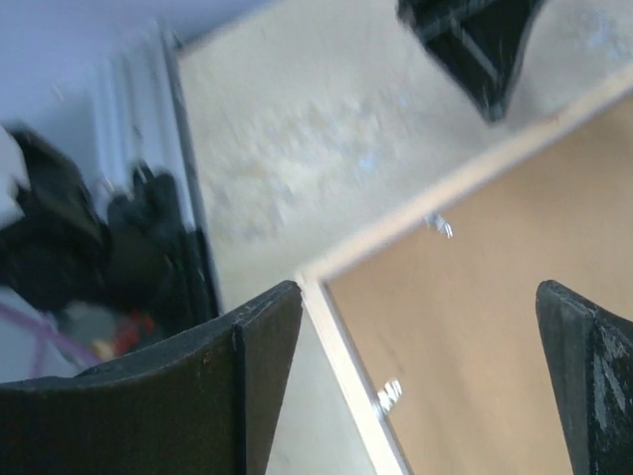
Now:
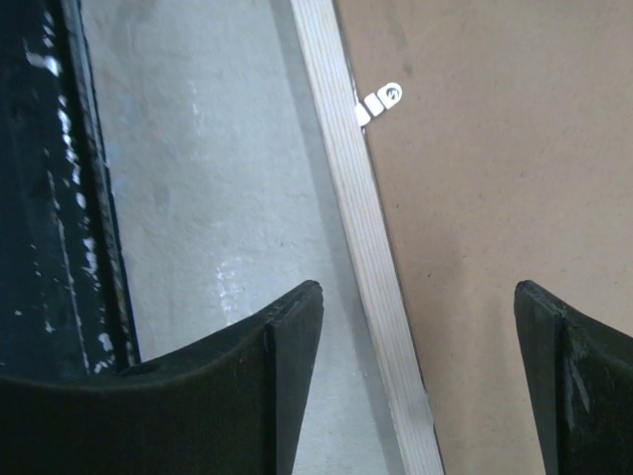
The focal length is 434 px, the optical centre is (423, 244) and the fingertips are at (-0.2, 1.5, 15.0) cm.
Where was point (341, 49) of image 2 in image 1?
[356, 360]
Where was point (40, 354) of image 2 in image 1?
out of view
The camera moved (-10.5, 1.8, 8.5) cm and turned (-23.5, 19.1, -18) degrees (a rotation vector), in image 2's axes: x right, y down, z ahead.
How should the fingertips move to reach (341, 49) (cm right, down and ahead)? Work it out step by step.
Same point in image 1: (356, 360)
Lens distortion: small
Corrected for the turn = (356, 360) rotated by (23.5, -19.1, 18) degrees = (188, 129)
Disparity in x = 188 - 341 = -153 px
Pixels from centre = 188 - 423 = -235 px
Depth = (focal length * move right - pixels from centre * move ahead) / disparity = (434 * (-10.5) - (-235) * 8.5) / (-153) = (-4557 - (-1997.5)) / (-153) = -2559.5 / (-153) = 16.7 cm
Right of the camera = (x - centre x) * depth / focal length = (341 - 423) * 16.7 / 434 = -3.2 cm
Down from the camera = (y - centre y) * depth / focal length = (49 - 244) * 16.7 / 434 = -7.5 cm
Offset = (right, down, depth) - fingertips = (-3.2, -7.5, 16.7) - (-0.2, 1.5, 15.0) = (-3.0, -9.0, 1.7) cm
Between the fingers? no
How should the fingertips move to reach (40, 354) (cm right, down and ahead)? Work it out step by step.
Same point in image 1: out of view, so can't triangulate
Depth by eye: about 16.8 cm
Right of the camera: about -15.1 cm
Down from the camera: about 4.3 cm
Offset = (right, down, depth) - fingertips = (-15.1, 4.3, 16.8) - (-0.2, 1.5, 15.0) = (-14.9, 2.8, 1.8) cm
Between the fingers? no
